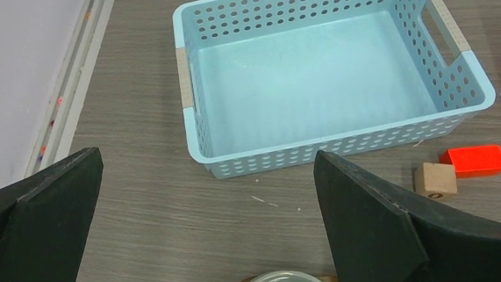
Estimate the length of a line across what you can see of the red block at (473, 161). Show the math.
Actual span ≈ 2.9 cm
Edges: (472, 147), (475, 176)
Span in pixels = √((475 - 472)² + (176 - 147)²) = 29 px
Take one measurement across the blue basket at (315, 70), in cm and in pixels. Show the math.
Actual span ≈ 29.7 cm
Edges: (182, 96), (464, 38)
Span in pixels = √((464 - 182)² + (96 - 38)²) = 288 px
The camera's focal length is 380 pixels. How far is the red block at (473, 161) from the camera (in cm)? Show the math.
Depth = focal length × actual span / span in pixels = 380 × 2.9 / 29 = 38.0 cm
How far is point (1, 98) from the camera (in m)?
0.488
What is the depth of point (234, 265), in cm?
39.4
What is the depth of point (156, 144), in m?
0.473
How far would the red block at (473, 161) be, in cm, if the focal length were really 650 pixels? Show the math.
Depth = focal length × actual span / span in pixels = 650 × 2.9 / 29 = 65.0 cm
